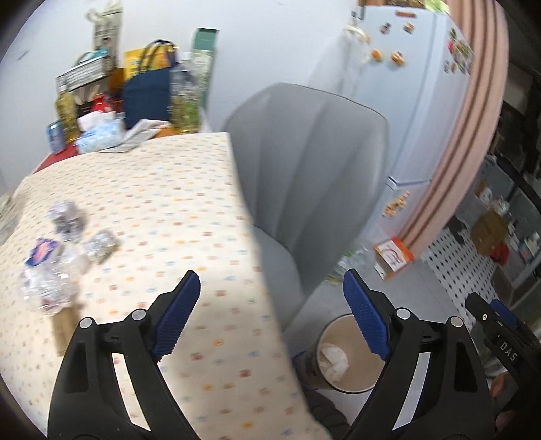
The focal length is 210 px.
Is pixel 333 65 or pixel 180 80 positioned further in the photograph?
pixel 333 65

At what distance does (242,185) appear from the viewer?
2.092 ft

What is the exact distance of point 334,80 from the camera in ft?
2.918

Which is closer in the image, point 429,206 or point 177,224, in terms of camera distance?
point 177,224

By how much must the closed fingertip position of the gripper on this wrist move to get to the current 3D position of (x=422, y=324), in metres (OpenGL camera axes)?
(0.061, -0.008, 0.073)

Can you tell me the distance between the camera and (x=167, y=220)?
27.0 centimetres

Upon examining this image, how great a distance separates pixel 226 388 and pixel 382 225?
1116mm

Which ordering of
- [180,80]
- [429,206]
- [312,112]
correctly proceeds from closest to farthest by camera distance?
[180,80], [312,112], [429,206]

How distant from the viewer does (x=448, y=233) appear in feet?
5.161

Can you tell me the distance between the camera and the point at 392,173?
2.672 ft

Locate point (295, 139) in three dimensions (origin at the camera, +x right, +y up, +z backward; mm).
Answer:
(69, 211, -538)

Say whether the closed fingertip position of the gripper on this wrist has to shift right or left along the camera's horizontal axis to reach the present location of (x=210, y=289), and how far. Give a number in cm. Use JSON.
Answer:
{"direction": "left", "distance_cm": 6.4}

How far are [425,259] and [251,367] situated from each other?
66.29 inches

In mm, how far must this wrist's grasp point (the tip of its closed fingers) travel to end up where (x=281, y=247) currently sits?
522

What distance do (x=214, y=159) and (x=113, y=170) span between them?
0.760ft

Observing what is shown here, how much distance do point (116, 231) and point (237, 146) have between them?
0.428 metres

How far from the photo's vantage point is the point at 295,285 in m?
0.553

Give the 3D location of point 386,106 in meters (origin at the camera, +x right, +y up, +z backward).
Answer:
(0.522, 0.495, -0.732)

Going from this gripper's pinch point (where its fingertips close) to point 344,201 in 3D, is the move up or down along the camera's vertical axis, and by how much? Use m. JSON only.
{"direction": "up", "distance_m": 0.067}

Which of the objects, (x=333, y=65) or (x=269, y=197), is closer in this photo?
(x=269, y=197)

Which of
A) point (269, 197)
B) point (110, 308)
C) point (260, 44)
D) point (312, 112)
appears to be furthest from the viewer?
point (260, 44)

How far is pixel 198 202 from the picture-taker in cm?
30.8

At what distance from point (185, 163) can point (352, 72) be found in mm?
940

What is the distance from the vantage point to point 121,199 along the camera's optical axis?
0.286 metres

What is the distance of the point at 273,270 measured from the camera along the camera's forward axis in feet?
1.905

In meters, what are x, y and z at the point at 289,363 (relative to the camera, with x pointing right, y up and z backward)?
(0.019, -0.142, -0.166)

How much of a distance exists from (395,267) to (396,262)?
44mm
